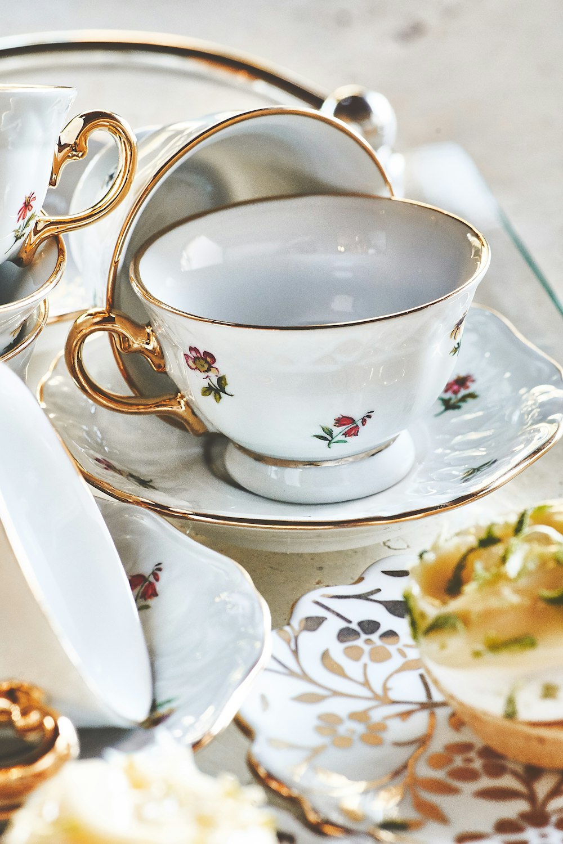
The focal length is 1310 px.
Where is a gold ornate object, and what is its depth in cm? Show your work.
Pixel: (74, 153)
Endpoints: (27, 263), (118, 118)
Apparent size = √((118 − 27)² + (263 − 118)²) = 171 px
Actual size ≈ 5.0 cm
Distance from the camera = focal length × actual size / apparent size = 1310 × 5.0 / 171 = 38.3 cm
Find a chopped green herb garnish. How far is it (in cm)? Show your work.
Pixel: (463, 559)
Endpoints: (446, 593), (492, 526)
Apparent size = √((492 − 446)² + (593 − 526)²) = 81 px
Actual size ≈ 1.8 cm
Distance from the camera = focal length × actual size / apparent size = 1310 × 1.8 / 81 = 29.1 cm
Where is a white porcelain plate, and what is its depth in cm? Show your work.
Pixel: (190, 622)
Endpoints: (146, 511), (227, 723)
Apparent size = √((227 − 146)² + (723 − 511)²) = 227 px
Actual size ≈ 5.5 cm
Distance from the camera = focal length × actual size / apparent size = 1310 × 5.5 / 227 = 31.7 cm
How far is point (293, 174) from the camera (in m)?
0.44
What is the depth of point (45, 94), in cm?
35.1
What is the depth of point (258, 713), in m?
0.30
